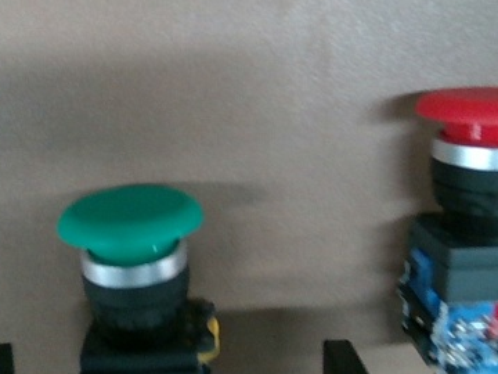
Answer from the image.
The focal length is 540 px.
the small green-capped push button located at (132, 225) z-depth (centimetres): 13.6
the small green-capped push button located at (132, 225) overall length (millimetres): 40
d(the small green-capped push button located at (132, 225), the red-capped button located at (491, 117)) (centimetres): 9.1
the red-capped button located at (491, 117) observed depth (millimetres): 127
